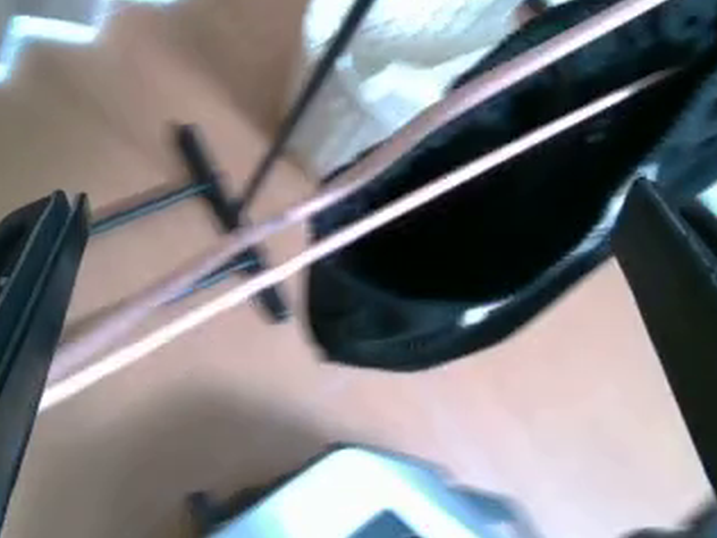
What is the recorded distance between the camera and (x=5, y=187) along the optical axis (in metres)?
1.30

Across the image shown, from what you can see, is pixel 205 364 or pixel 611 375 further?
pixel 611 375

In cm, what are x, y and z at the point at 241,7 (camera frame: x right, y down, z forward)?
(-26.3, -59.1, 164.5)

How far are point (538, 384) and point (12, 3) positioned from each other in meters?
1.23

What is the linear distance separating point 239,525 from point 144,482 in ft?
1.05

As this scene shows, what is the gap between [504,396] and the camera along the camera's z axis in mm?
1493

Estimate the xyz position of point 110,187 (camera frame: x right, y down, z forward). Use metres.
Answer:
(-0.471, -0.156, 1.375)

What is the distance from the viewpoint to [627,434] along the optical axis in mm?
1561

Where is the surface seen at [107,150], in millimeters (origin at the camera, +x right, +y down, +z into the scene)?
(-486, -230, 1403)

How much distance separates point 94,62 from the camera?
4.810ft

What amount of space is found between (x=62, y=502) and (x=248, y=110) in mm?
843

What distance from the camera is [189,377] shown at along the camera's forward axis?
1289 millimetres

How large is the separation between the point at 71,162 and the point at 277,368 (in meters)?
0.55

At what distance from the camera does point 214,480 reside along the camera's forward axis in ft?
4.05

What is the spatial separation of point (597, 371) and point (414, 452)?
466 mm

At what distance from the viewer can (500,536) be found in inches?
42.41

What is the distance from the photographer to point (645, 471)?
154.2 cm

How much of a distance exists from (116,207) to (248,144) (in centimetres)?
30.6

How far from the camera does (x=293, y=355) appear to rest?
4.487ft
